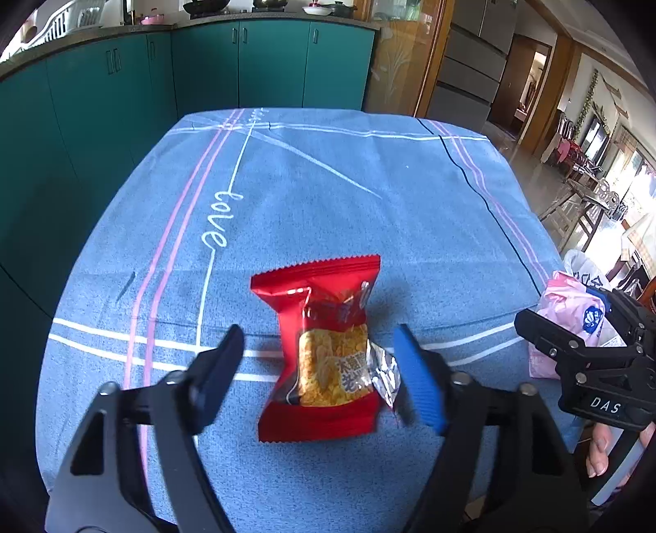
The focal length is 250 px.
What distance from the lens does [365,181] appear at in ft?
0.796

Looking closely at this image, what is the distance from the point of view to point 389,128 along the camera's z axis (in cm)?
35.7

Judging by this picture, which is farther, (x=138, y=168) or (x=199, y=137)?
(x=199, y=137)

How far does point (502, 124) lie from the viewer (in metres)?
3.241

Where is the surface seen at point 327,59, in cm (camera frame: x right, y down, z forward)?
(6.5, -129.6, 121.1)

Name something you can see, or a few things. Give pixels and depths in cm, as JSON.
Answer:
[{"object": "red foil snack wrapper", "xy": [324, 352], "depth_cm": 10.4}]

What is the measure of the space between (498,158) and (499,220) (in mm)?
157

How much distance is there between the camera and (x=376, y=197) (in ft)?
0.742

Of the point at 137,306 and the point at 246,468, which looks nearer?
the point at 246,468

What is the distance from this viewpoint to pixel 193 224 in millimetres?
181

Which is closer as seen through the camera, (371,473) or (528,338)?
(371,473)

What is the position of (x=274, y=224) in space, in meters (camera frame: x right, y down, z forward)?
(-0.032, -0.029, 0.189)

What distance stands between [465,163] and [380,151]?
0.138 m

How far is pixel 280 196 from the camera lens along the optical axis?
21.2 cm

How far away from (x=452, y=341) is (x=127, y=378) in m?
0.200

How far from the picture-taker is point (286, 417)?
0.302 feet

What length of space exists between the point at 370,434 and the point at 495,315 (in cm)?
12.9

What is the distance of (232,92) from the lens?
4.192 ft
